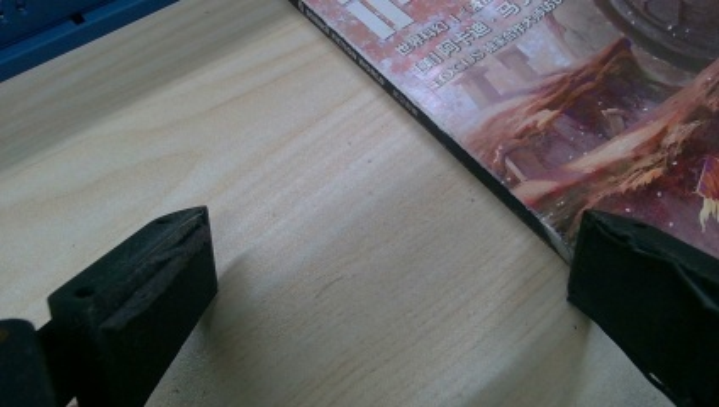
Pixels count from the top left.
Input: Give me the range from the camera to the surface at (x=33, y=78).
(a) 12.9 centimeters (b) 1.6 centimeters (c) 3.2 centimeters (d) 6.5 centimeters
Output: (a)
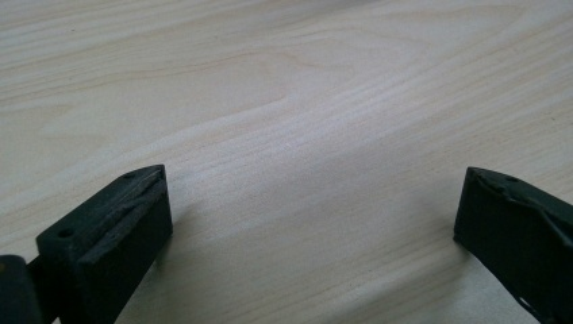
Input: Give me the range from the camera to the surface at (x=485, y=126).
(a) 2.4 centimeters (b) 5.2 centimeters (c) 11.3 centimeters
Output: (c)
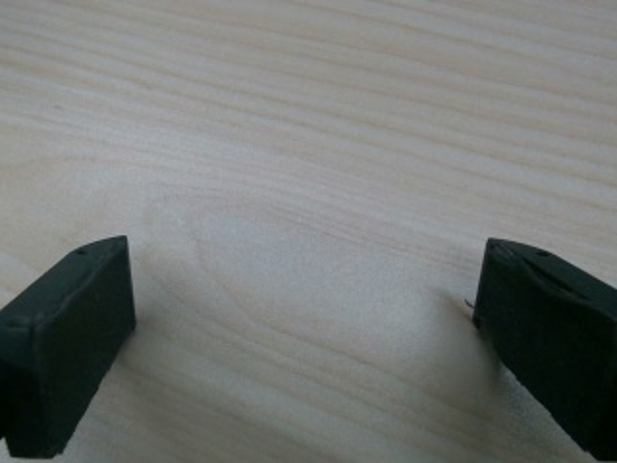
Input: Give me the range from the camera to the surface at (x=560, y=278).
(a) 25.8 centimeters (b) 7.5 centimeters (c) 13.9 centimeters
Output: (b)
